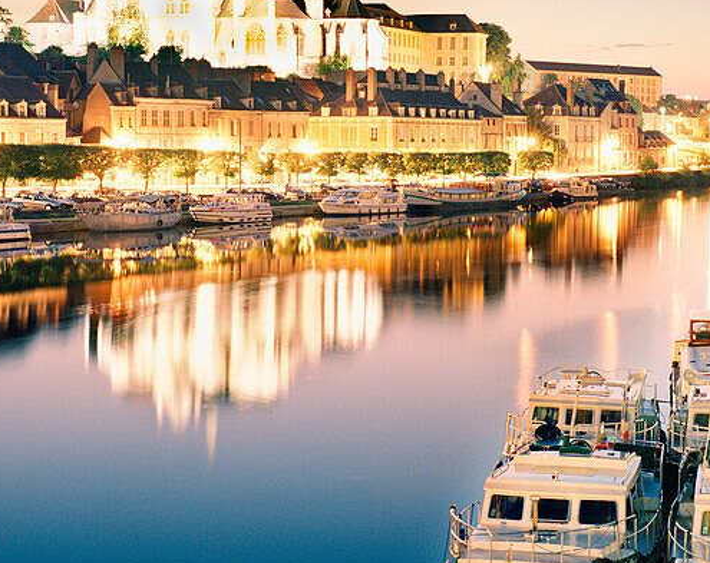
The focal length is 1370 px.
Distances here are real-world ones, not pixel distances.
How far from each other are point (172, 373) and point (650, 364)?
55.6ft

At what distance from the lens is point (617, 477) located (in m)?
22.2

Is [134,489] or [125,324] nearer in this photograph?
[134,489]

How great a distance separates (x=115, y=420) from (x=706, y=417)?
19109mm

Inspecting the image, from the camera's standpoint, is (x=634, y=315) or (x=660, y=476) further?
(x=634, y=315)

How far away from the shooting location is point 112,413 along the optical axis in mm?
41572

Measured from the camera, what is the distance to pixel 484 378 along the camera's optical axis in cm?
4682

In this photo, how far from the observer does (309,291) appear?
229ft

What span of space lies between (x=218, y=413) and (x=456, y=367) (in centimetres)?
1108

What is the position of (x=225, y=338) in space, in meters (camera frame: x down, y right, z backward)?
(2.27, -5.09, -54.69)

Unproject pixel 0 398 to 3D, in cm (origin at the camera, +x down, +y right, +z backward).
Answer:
(370, -1113, -4389)

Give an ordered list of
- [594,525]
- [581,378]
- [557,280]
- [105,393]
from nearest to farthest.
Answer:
[594,525] → [581,378] → [105,393] → [557,280]

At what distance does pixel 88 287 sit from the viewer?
7080 cm

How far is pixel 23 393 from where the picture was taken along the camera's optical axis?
147 feet

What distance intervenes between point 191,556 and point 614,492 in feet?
31.8

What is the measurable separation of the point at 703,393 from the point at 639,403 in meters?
1.87

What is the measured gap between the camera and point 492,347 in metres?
53.9

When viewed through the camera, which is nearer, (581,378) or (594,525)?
(594,525)

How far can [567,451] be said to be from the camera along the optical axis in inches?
950

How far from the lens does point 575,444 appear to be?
2469 cm

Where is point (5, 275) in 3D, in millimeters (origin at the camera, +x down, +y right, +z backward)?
(-322, -18997, -75627)

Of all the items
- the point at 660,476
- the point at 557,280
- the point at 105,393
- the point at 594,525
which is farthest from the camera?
the point at 557,280

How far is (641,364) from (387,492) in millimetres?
19692
